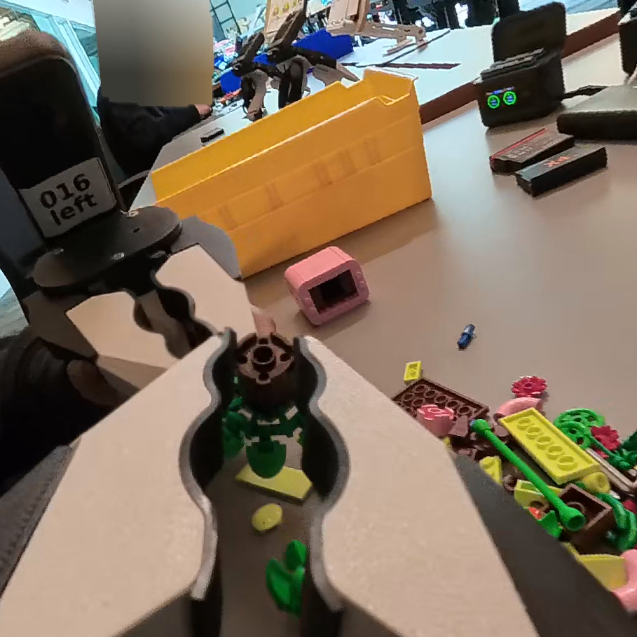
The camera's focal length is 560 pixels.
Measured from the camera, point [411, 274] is 433 mm away.
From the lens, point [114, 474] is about 83 mm away.
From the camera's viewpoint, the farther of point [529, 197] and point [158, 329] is point [529, 197].
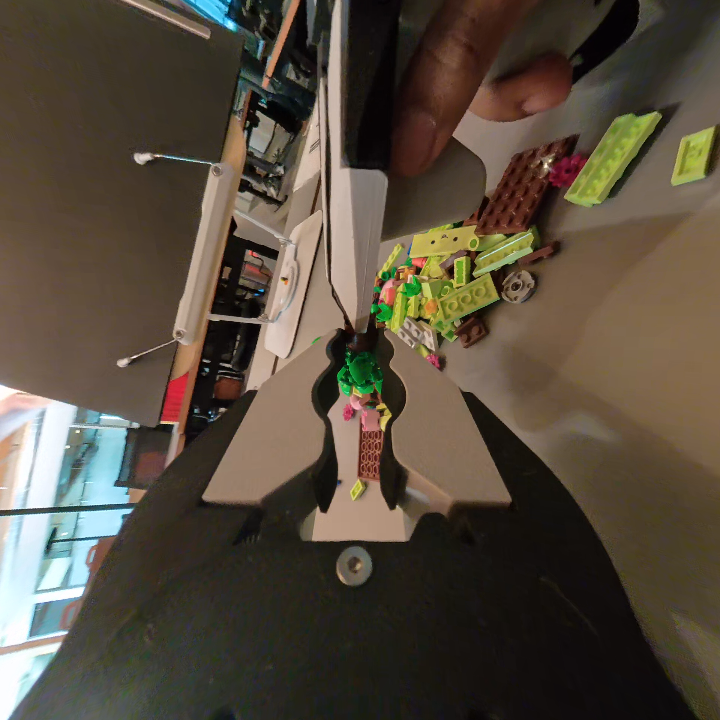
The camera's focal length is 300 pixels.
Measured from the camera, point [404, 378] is 99 mm away.
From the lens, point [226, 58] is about 322 mm away.
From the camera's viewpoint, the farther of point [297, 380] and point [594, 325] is point [594, 325].
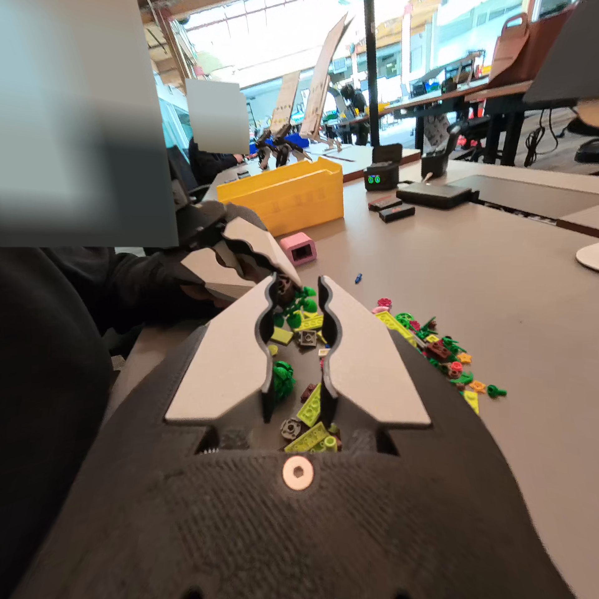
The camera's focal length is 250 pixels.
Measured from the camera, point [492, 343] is 213 mm away.
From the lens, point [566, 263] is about 268 mm away.
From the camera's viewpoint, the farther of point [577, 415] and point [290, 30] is point [290, 30].
